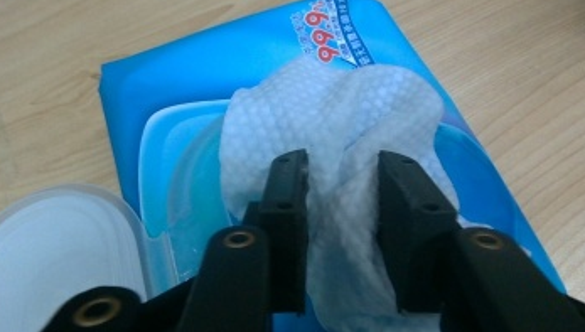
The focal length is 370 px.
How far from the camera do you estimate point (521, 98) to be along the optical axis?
0.615ft

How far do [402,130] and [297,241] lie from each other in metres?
0.051

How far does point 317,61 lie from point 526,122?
0.122 metres

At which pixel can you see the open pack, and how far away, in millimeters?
[204, 76], 134 millimeters

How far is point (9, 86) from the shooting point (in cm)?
23.2

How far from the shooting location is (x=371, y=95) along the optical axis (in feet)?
0.366

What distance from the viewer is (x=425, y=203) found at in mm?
74

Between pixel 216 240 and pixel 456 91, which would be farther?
pixel 456 91

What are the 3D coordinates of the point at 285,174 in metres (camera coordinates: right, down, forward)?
(-0.002, 0.002, 0.090)

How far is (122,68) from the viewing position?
13.7 centimetres

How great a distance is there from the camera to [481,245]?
0.068 meters

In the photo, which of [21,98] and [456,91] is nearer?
[456,91]

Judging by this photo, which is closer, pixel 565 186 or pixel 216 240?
pixel 216 240

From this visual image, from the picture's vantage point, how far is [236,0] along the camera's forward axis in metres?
0.241

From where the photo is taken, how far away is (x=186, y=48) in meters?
0.139

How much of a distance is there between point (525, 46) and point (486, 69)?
29mm

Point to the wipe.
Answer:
(331, 127)

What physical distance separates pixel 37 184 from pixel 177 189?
0.133m

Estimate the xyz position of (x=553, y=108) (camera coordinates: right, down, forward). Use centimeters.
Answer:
(13.6, -3.0, 18.3)
